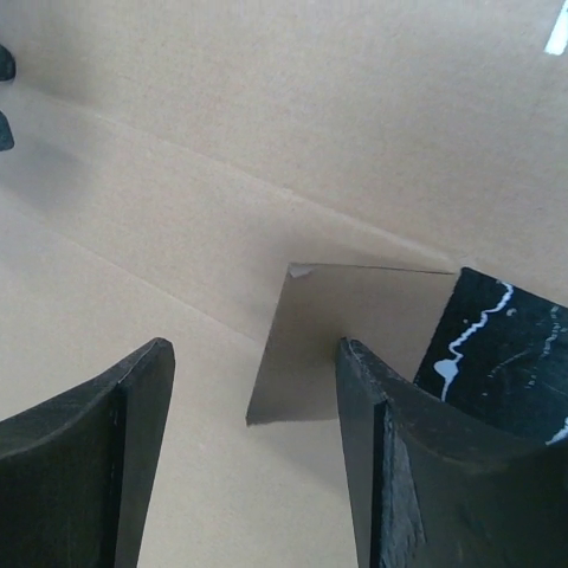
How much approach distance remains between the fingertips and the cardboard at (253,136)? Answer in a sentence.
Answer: To be level with the cardboard at (253,136), the gripper must still advance 7.1 centimeters.
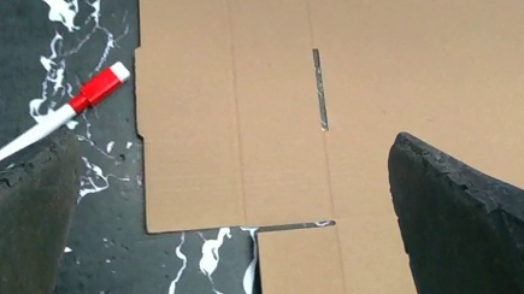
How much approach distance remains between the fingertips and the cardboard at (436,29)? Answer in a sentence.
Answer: To be level with the cardboard at (436,29), the gripper must still advance 20.5 centimeters.
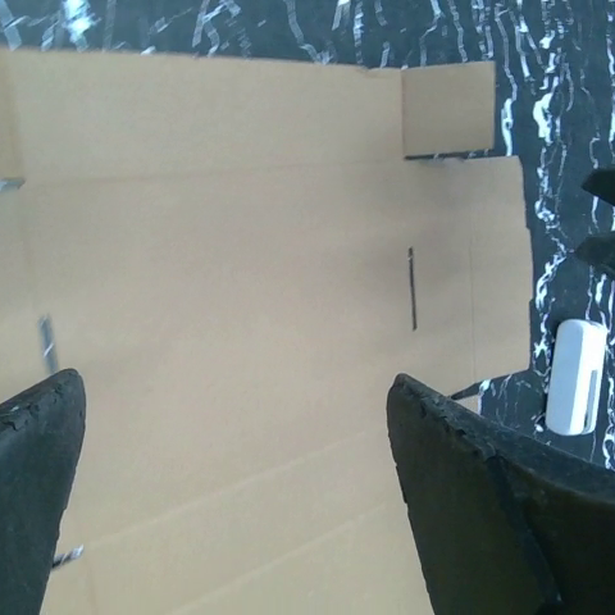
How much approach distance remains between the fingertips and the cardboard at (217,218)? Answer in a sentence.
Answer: To be level with the cardboard at (217,218), the gripper must still advance 15.3 centimeters.
